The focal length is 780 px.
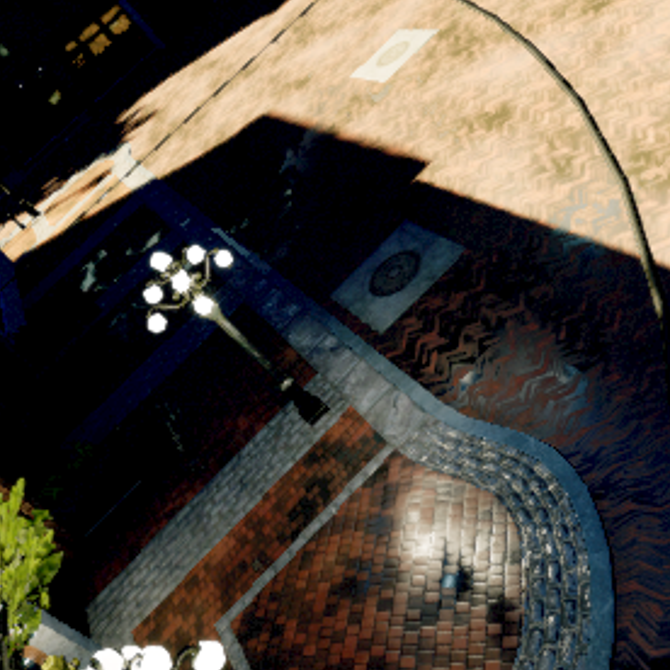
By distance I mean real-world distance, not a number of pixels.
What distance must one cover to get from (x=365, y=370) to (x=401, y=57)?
36.8ft

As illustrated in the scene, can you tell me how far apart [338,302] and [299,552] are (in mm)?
4969

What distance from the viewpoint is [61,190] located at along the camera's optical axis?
32.2m

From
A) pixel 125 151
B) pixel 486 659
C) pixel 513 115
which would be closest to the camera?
pixel 486 659

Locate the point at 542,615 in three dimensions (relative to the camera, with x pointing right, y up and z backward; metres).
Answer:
(2.11, -2.79, -8.21)

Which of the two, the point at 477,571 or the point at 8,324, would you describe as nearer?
the point at 477,571

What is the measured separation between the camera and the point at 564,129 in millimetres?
13448

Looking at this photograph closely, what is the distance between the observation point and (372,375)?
12.1 meters

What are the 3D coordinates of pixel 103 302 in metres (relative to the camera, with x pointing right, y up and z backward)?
(-6.17, 0.96, -20.81)

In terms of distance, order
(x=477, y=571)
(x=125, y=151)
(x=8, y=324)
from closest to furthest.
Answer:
1. (x=477, y=571)
2. (x=8, y=324)
3. (x=125, y=151)

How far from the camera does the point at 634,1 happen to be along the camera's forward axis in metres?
14.8

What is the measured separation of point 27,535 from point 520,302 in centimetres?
708

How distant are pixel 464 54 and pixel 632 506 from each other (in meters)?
12.7

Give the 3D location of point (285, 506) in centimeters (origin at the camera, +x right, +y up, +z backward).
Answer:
(-71, -238, -1144)

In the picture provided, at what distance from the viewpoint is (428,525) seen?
9717 mm

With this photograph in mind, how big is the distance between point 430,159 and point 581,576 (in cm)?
960

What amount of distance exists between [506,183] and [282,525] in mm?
6888

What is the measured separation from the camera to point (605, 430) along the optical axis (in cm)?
914

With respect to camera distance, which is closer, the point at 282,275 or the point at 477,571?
the point at 477,571

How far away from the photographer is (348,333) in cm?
1314

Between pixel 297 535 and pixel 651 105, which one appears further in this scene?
pixel 651 105

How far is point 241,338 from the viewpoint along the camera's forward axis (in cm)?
1123

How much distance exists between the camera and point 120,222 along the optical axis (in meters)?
24.5
